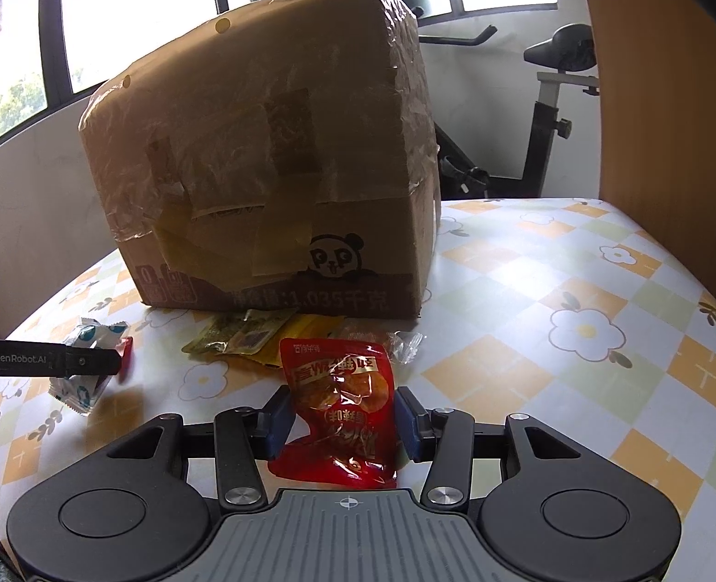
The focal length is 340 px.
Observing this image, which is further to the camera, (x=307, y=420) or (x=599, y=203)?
(x=599, y=203)

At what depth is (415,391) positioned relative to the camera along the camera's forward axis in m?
0.183

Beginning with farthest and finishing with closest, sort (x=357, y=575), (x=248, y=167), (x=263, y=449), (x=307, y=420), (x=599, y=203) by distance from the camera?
(x=599, y=203), (x=248, y=167), (x=307, y=420), (x=263, y=449), (x=357, y=575)

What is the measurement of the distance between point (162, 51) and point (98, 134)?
108 millimetres

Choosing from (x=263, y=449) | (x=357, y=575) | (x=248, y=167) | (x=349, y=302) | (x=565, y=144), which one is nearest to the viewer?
(x=357, y=575)

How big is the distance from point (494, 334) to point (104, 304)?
460 mm

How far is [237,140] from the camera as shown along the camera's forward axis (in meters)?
0.196

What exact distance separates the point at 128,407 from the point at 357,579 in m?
0.241

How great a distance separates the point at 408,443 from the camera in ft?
0.319

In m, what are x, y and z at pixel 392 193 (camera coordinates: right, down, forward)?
(0.021, -0.057, 0.196)

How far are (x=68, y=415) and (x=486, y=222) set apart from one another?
0.469 metres

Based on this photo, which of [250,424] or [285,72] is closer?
[250,424]

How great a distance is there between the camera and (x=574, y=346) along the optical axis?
0.187 metres

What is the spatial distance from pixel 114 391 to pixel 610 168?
69.7 cm

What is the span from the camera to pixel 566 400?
0.154m

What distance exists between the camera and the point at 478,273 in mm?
282

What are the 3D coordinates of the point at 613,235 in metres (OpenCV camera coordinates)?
(0.291, -0.068, 0.311)

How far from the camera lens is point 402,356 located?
0.686 ft

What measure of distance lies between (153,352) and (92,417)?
0.082m

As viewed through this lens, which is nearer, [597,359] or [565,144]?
[597,359]

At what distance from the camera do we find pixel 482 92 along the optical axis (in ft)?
3.613

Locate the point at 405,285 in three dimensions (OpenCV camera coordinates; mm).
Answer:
(31, -4, 227)

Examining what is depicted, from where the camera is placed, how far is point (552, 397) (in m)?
0.159
